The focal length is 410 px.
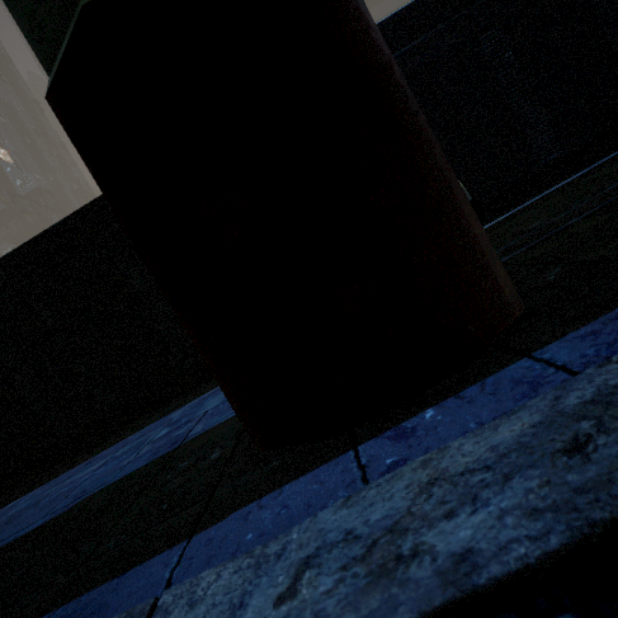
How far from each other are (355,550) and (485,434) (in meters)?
0.27

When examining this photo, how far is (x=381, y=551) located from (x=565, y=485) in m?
0.23

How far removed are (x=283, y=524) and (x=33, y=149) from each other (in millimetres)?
73931

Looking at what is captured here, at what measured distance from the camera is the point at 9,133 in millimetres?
56363

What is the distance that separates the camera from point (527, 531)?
43 cm

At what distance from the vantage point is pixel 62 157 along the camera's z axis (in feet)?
212

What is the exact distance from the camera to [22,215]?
5950cm

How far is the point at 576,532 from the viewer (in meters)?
0.40

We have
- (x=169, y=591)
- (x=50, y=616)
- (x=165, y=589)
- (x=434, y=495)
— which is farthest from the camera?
(x=50, y=616)

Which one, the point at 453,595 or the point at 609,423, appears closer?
the point at 453,595

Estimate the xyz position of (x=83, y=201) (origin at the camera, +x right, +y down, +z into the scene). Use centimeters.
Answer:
(-3623, -1718, 6518)

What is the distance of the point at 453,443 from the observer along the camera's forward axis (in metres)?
0.66

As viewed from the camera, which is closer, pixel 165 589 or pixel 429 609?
pixel 429 609

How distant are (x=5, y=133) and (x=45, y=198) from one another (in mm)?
9111

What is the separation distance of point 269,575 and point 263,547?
0.29 feet

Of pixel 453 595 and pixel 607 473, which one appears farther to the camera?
pixel 607 473

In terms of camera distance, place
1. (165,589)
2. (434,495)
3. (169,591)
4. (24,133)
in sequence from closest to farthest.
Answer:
(434,495)
(169,591)
(165,589)
(24,133)

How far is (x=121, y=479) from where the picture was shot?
1.86 metres

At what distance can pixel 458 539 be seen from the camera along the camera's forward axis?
0.47 metres

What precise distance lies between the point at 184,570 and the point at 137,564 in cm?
22

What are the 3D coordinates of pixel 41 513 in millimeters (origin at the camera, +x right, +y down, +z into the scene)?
(-1423, 1089, 2127)

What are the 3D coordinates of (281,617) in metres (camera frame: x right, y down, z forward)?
(-0.03, 0.39, 0.50)

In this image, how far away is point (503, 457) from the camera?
1.85 ft
